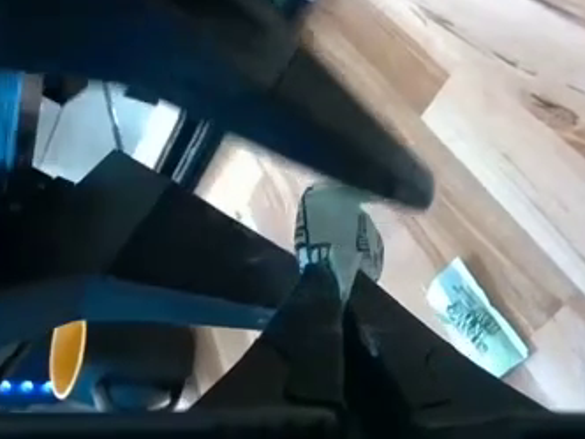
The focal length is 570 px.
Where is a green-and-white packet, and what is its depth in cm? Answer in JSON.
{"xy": [483, 335], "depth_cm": 28.3}
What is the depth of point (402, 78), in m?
0.374
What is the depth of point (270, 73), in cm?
9.6
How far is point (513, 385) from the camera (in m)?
0.267
